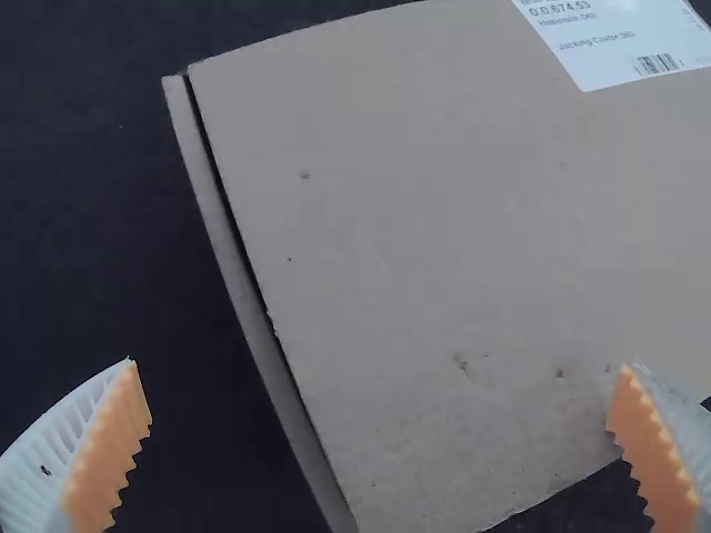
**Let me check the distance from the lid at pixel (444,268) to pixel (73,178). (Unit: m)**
About 0.168 m, straight-line.

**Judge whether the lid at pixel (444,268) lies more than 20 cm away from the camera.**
No

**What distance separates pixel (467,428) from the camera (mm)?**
129 mm from the camera.

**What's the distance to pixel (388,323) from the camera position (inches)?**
Estimated at 5.2 in.

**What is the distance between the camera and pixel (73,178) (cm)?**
Maybe 22.0 cm.

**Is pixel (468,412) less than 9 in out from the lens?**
Yes

